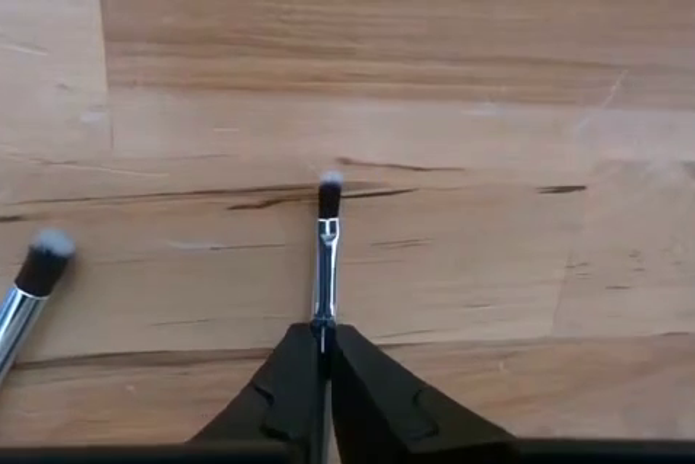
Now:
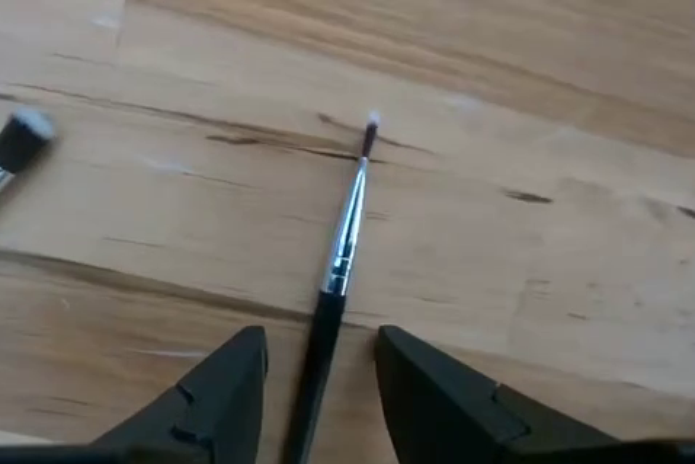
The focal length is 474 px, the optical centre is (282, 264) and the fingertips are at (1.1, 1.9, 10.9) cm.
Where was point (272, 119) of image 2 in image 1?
[291, 175]
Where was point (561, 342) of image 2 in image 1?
[605, 313]
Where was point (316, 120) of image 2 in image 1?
[336, 164]
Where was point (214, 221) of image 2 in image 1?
[253, 285]
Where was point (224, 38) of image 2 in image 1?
[221, 98]
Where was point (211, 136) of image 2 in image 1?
[233, 206]
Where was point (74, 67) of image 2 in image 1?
[73, 170]
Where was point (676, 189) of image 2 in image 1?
out of view
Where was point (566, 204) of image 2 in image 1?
[601, 187]
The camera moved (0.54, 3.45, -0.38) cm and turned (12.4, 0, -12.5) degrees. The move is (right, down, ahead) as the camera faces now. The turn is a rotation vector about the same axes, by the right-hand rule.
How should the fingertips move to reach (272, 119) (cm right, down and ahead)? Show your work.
Same point in image 1: (291, 175)
Lens distortion: small
With the camera's turn undone = (291, 175) rotated by (-12.4, 0, 12.5) degrees = (299, 282)
Parallax in y = 282 - 119 = 163 px
Pixels from centre = 282 - 264 = 18 px
Depth = (focal length * move down - pixels from centre * move ahead) / parallax = (474 * 3.45 - 18 * (-0.38)) / 163 = (1635.3 - (-6.84)) / 163 = 1642.14 / 163 = 10.1 cm
Right of the camera = (x - centre x) * depth / focal length = (272 - 282) * 10.1 / 474 = -0.2 cm
Down from the camera = (y - centre y) * depth / focal length = (119 - 264) * 10.1 / 474 = -3.1 cm
From the fingertips = (right, down, depth) - fingertips = (-0.2, -3.1, 10.1) - (1.1, 1.9, 10.9) = (-1.3, -5.0, -0.8) cm
Between the fingers? no
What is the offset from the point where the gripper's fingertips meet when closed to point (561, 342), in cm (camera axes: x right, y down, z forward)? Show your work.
Same point in image 1: (605, 313)
Lens distortion: small
With the camera's turn undone = (605, 313) rotated by (-12.4, 0, 12.5) degrees = (595, 495)
Parallax in y = 495 - 342 = 153 px
Pixels from centre = 495 - 264 = 231 px
Depth = (focal length * move down - pixels from centre * move ahead) / parallax = (474 * 3.45 - 231 * (-0.38)) / 153 = (1635.3 - (-87.78)) / 153 = 1723.08 / 153 = 11.3 cm
Right of the camera = (x - centre x) * depth / focal length = (561 - 282) * 11.3 / 474 = 6.7 cm
Down from the camera = (y - centre y) * depth / focal length = (342 - 264) * 11.3 / 474 = 1.9 cm
From the fingertips = (right, down, depth) - fingertips = (6.7, 1.9, 11.3) - (1.1, 1.9, 10.9) = (5.6, 0.0, 0.4) cm
Between the fingers? no
